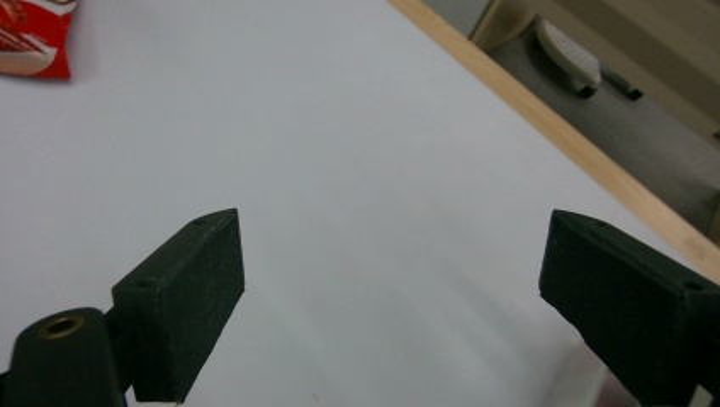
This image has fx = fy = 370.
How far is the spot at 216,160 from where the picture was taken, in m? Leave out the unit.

0.255

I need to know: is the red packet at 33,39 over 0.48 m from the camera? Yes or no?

No

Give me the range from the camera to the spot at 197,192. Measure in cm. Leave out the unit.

23.8

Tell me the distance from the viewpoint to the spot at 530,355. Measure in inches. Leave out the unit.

9.6

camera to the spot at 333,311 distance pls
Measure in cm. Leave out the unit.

22.3

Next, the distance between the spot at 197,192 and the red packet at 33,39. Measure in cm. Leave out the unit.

14.6

